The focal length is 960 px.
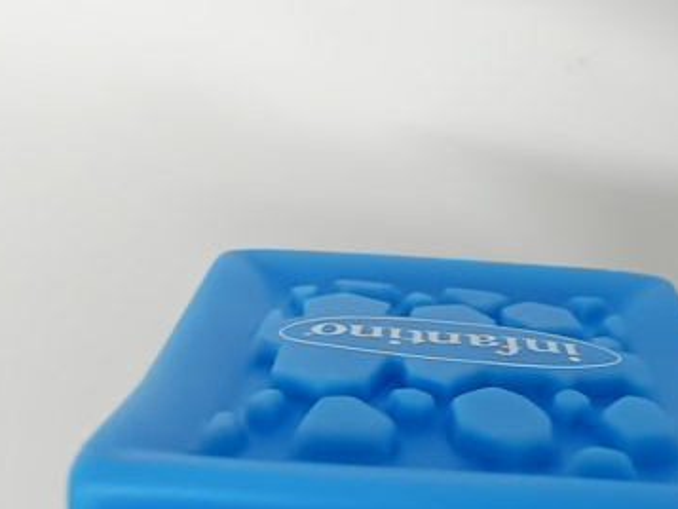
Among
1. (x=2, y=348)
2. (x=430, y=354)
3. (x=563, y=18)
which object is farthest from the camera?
(x=2, y=348)

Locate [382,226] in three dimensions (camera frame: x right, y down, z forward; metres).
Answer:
(0.009, -0.005, 0.192)

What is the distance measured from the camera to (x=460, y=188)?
0.19 meters

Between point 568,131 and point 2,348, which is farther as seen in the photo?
point 2,348

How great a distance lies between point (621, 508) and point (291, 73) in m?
0.13

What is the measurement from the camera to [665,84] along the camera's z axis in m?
0.18

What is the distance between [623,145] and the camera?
18.2 cm

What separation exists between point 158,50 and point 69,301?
2.15 inches

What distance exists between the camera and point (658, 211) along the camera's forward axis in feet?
0.61

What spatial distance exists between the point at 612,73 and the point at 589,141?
1.4 centimetres

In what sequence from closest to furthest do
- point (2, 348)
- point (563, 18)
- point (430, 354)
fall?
point (430, 354)
point (563, 18)
point (2, 348)

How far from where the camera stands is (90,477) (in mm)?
72

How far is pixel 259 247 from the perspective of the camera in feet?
0.64

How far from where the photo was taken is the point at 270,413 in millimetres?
80

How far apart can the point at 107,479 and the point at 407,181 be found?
0.12 m

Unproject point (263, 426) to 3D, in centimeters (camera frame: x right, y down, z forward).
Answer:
(-0.6, 1.4, 8.0)

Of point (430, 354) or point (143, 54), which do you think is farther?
point (143, 54)

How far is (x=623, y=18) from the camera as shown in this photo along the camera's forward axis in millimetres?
175

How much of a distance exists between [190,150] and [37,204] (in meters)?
0.03

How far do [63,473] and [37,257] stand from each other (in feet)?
0.16

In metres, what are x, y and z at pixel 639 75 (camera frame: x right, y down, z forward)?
(0.057, -0.034, 0.178)

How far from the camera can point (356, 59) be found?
0.18 meters

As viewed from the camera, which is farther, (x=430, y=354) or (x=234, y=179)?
(x=234, y=179)
